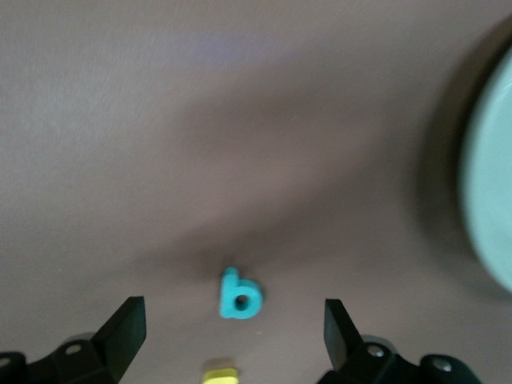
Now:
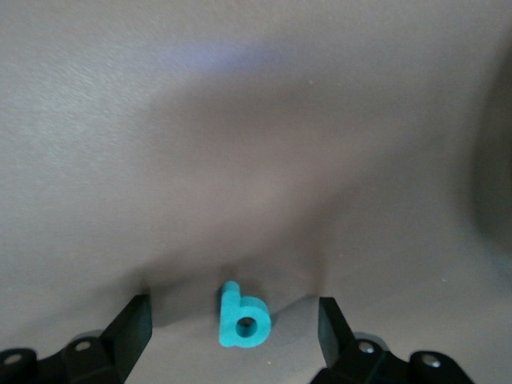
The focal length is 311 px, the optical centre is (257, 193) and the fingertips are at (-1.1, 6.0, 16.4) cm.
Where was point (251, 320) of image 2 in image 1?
[246, 297]
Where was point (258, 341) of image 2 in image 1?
[252, 314]
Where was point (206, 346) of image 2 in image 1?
[209, 315]
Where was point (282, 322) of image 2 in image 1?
[271, 299]
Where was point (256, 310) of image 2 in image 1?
[251, 290]
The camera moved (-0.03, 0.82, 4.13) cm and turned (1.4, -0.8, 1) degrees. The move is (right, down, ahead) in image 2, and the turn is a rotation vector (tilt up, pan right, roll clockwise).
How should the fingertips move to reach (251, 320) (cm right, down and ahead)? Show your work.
In image 1: (246, 297)
Lens distortion: small
Without the rotation = (246, 297) rotated by (-1.4, 0.8, -1) degrees = (252, 306)
Parallax in y = 306 − 320 = -14 px
Pixels from centre = 306 − 193 = 113 px
Depth = (focal length × move down − pixels from centre × move ahead) ÷ parallax = (311 × 0.82 − 113 × 4.13) ÷ (-14) = (255.02 − 466.69) ÷ (-14) = -211.67 ÷ (-14) = 15.1 cm
Right of the camera = (x − centre x) × depth ÷ focal length = (251 − 257) × 15.1 ÷ 311 = -0.3 cm
Down from the camera = (y − centre y) × depth ÷ focal length = (320 − 193) × 15.1 ÷ 311 = 6.2 cm
Offset = (right, down, depth) − fingertips = (-0.3, 6.2, 15.1) − (-1.1, 6.0, 16.4) = (0.8, 0.2, -1.3) cm
Would closing now pinch that exact spot? yes
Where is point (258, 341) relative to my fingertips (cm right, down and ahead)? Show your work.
In image 1: (252, 314)
Lens distortion: small
Without the rotation = (252, 314) rotated by (-1.4, 0.8, -1) degrees = (259, 323)
Parallax in y = 323 − 341 = -18 px
Pixels from centre = 323 − 193 = 130 px
Depth = (focal length × move down − pixels from centre × move ahead) ÷ parallax = (311 × 0.82 − 130 × 4.13) ÷ (-18) = (255.02 − 536.9) ÷ (-18) = -281.88 ÷ (-18) = 15.7 cm
Right of the camera = (x − centre x) × depth ÷ focal length = (258 − 257) × 15.7 ÷ 311 = 0.1 cm
Down from the camera = (y − centre y) × depth ÷ focal length = (341 − 193) × 15.7 ÷ 311 = 7.5 cm
Offset = (right, down, depth) − fingertips = (0.1, 7.5, 15.7) − (-1.1, 6.0, 16.4) = (1.2, 1.5, -0.7) cm
Would closing now pinch that exact spot? maybe
